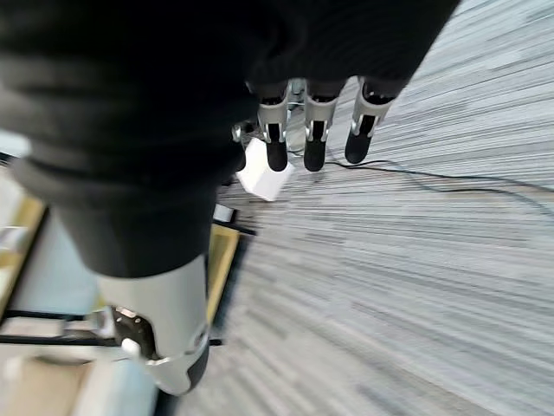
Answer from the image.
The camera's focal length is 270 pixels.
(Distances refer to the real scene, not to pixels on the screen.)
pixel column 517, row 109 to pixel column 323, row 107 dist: 76.3 cm
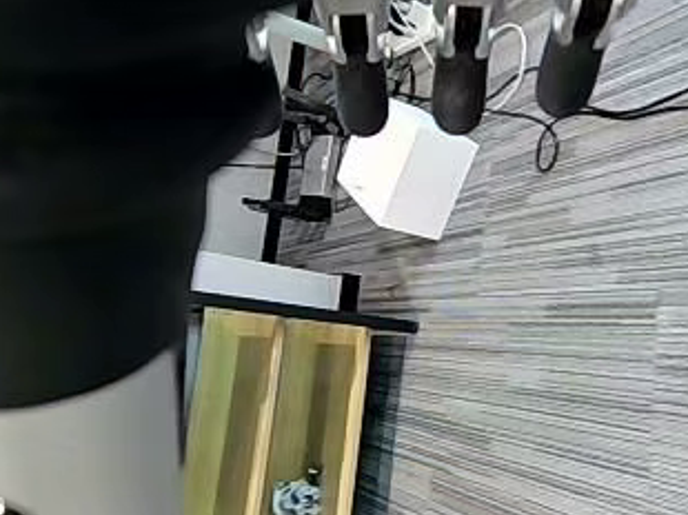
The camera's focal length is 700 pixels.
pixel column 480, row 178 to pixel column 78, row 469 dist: 124.6 cm
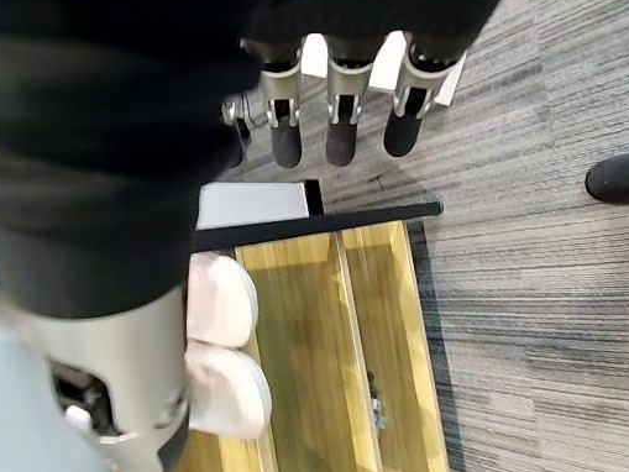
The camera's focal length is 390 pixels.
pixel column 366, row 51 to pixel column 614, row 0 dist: 63.9 cm
